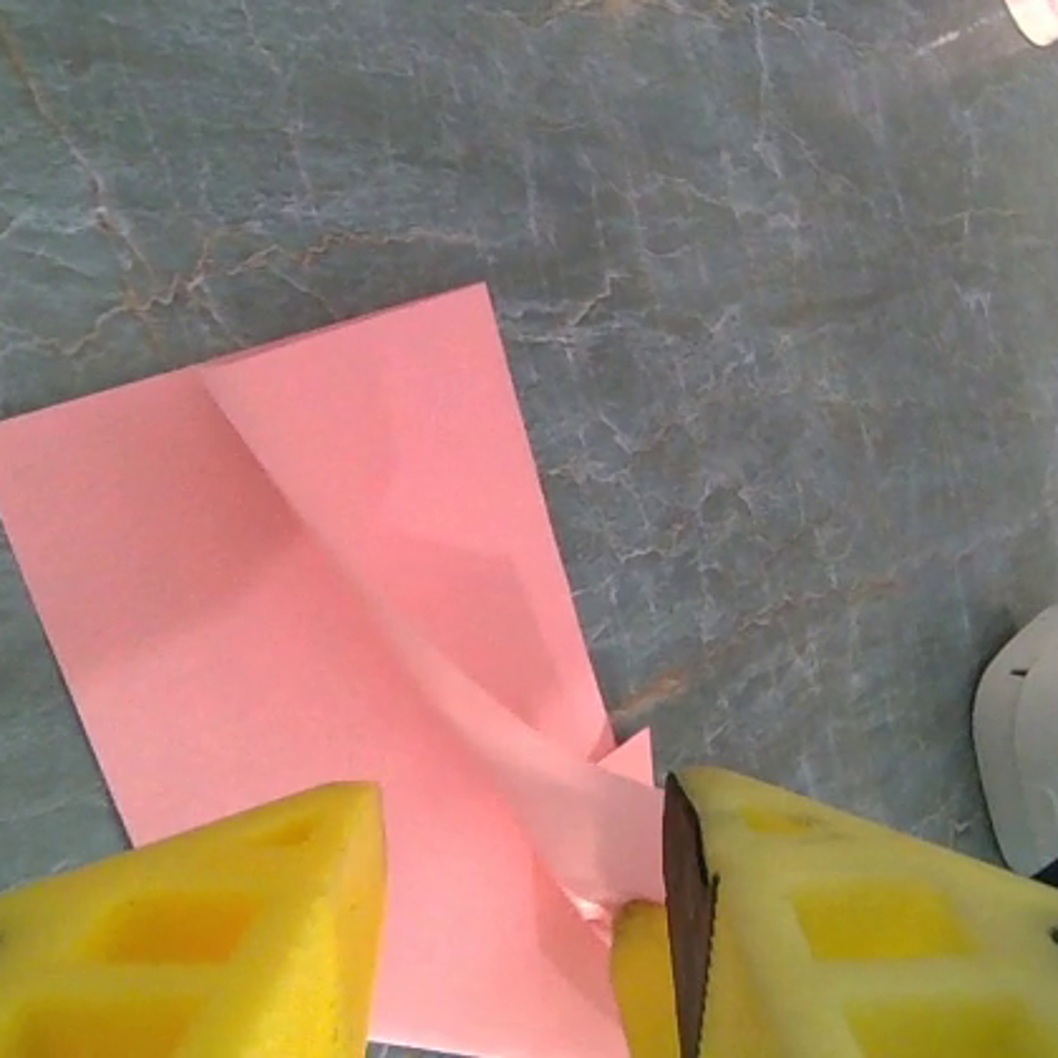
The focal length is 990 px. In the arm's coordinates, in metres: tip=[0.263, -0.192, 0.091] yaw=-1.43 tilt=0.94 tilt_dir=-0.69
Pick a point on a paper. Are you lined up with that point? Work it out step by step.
Paper: pixel (288, 555)
Where the gripper would land if lowered vertically: (154, 734)
Error right in the image: about 0.022 m
Error up in the image: about 0.028 m
Image right, in the arm's axes = (cos(yaw), sin(yaw)) = (cos(-1.43), sin(-1.43)) = (0.140, -0.990)
Image up, in the arm's axes = (-sin(yaw), cos(yaw)) = (0.990, 0.140)
Move = error right * image right + error up * image up = 0.022 * (0.140, -0.990) + 0.028 * (0.990, 0.140) = (0.031, -0.018) m
Target = tip + move = (0.263, -0.192) + (0.031, -0.018) = (0.294, -0.210) m
Length of the move = sqrt(0.031^2 + (-0.018)^2) = 0.036 m
Lined up (within 0.02 m)? 0.036 >= 0.02, so no
